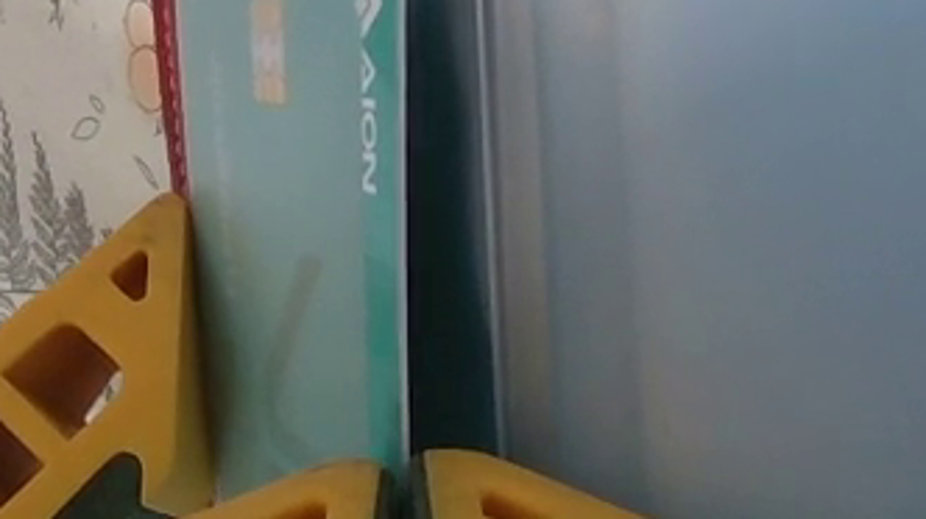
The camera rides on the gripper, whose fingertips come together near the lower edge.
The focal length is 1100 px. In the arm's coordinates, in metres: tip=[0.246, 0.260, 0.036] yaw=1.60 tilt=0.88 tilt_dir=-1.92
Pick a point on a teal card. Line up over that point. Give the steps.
Teal card: at (305, 199)
Going straight down, the gripper lands at: (530, 449)
Offset right in the image ≈ -0.025 m
Offset up in the image ≈ 0.021 m
Image right, in the arm's axes = (cos(yaw), sin(yaw)) = (cos(1.60), sin(1.60)) = (-0.029, 1.000)
Image up, in the arm's axes = (-sin(yaw), cos(yaw)) = (-1.000, -0.029)
Move = offset right × image right + offset up × image up = -0.025 × (-0.029, 1.000) + 0.021 × (-1.000, -0.029) = (-0.020, -0.026) m
Target = tip + move = (0.246, 0.260) + (-0.020, -0.026) = (0.226, 0.234) m
Distance to move = √((-0.020)² + (-0.026)²) = 0.033 m
Lined up before the move (within 0.02 m)? 0.033 ≥ 0.02, so no
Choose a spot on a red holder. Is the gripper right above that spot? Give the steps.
Red holder: at (896, 227)
Going straight down, the gripper lands at: (530, 449)
Offset right in the image ≈ 0.033 m
Offset up in the image ≈ 0.029 m
Image right, in the arm's axes = (cos(yaw), sin(yaw)) = (cos(1.60), sin(1.60)) = (-0.029, 1.000)
Image up, in the arm's axes = (-sin(yaw), cos(yaw)) = (-1.000, -0.029)
Move = offset right × image right + offset up × image up = 0.033 × (-0.029, 1.000) + 0.029 × (-1.000, -0.029) = (-0.030, 0.032) m
Target = tip + move = (0.246, 0.260) + (-0.030, 0.032) = (0.216, 0.292) m
Distance to move = √((-0.030)² + 0.032²) = 0.044 m
Lined up (within 0.02 m)? 0.044 ≥ 0.02, so no
